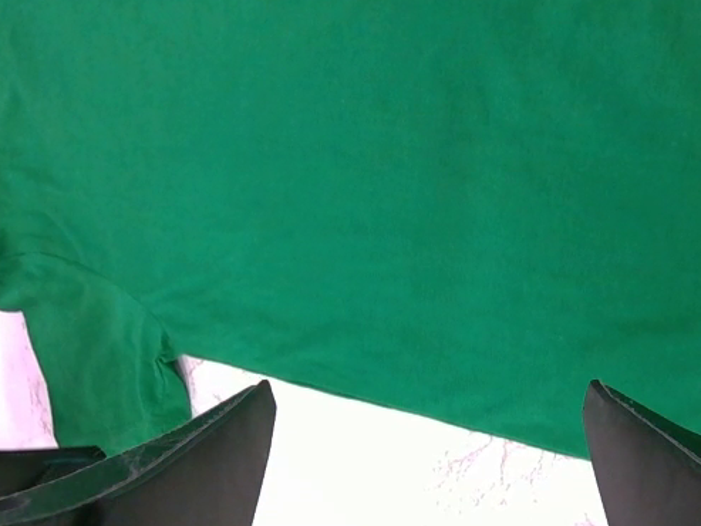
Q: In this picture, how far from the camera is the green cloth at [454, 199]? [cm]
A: approximately 24.2 centimeters
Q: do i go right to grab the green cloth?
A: yes
